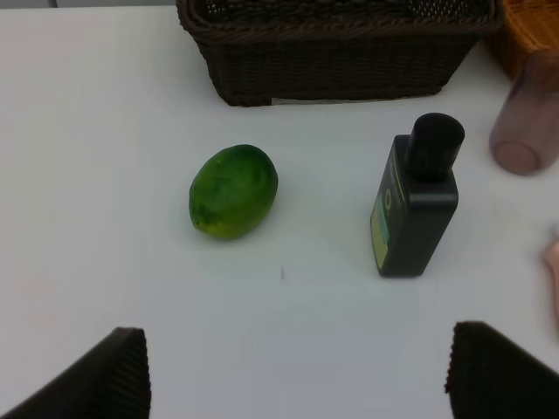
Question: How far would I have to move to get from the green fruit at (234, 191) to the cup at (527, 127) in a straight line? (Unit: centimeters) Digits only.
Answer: 26.1

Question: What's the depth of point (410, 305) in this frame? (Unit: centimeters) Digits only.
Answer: 41.8

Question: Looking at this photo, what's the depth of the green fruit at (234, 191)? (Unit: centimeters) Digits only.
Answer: 39.2

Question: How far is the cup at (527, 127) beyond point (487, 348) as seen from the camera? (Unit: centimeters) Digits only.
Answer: 35.6

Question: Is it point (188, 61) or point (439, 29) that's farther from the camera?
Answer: point (188, 61)

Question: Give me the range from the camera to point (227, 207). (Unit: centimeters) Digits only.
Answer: 39.0

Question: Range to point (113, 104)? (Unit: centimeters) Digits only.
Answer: 52.4

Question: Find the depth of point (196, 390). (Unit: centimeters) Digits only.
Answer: 36.9

